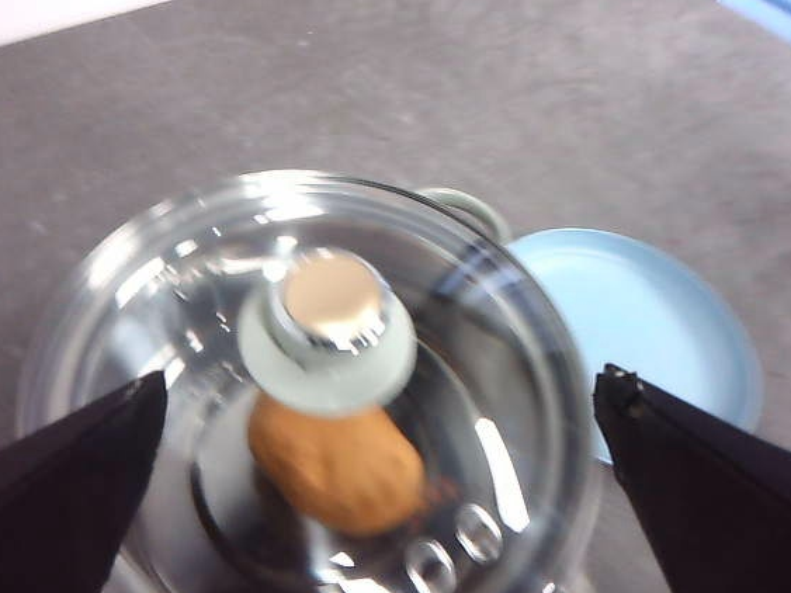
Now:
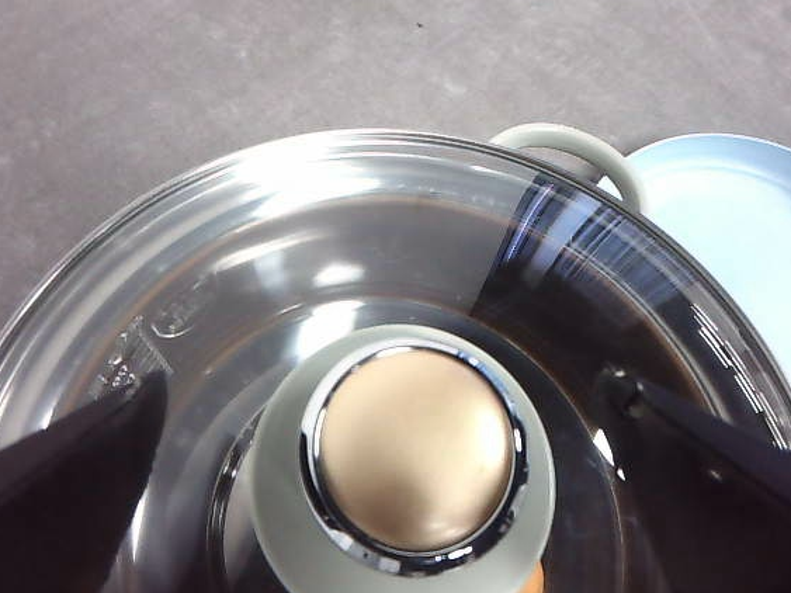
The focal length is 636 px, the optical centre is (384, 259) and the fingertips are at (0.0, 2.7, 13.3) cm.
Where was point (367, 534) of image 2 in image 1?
[308, 332]
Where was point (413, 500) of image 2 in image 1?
[329, 316]
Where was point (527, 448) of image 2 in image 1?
[391, 313]
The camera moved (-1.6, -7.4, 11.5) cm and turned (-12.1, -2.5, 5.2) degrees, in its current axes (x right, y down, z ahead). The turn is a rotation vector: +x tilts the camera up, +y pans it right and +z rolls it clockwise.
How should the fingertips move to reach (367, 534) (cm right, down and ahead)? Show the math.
Match in image 1: (308, 332)
Lens distortion: small
With the camera's turn undone = (308, 332) rotated by (12.1, 2.5, -5.2) degrees = (337, 203)
Parallax in y = 203 - 534 = -331 px
Pixels from centre = 203 - 259 = -56 px
Depth = (focal length · move down - pixels from centre · move ahead) / parallax = (636 · (-7.4) - (-56) · 11.5) / (-331) = (-4706.4 - (-644)) / (-331) = -4062.4 / (-331) = 12.3 cm
Right of the camera = (x - centre x) · depth / focal length = (367 - 384) · 12.3 / 636 = -0.3 cm
Down from the camera = (y - centre y) · depth / focal length = (534 - 259) · 12.3 / 636 = 5.3 cm
Offset = (right, down, depth) - fingertips = (-0.3, 5.3, 12.3) - (0.0, 2.7, 13.3) = (-0.3, 2.6, -1.0) cm
Would the fingertips close on that exact spot? no
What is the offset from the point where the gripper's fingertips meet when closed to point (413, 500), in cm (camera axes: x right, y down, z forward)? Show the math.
Match in image 1: (329, 316)
Lens distortion: small
With the camera's turn undone = (329, 316) rotated by (12.1, 2.5, -5.2) degrees = (356, 185)
Parallax in y = 185 - 500 = -315 px
Pixels from centre = 185 - 259 = -74 px
Depth = (focal length · move down - pixels from centre · move ahead) / parallax = (636 · (-7.4) - (-74) · 11.5) / (-315) = (-4706.4 - (-851)) / (-315) = -3855.4 / (-315) = 12.2 cm
Right of the camera = (x - centre x) · depth / focal length = (413 - 384) · 12.2 / 636 = 0.6 cm
Down from the camera = (y - centre y) · depth / focal length = (500 - 259) · 12.2 / 636 = 4.6 cm
Offset = (right, down, depth) - fingertips = (0.6, 4.6, 12.2) - (0.0, 2.7, 13.3) = (0.6, 1.9, -1.1) cm
Would the fingertips close on that exact spot? maybe
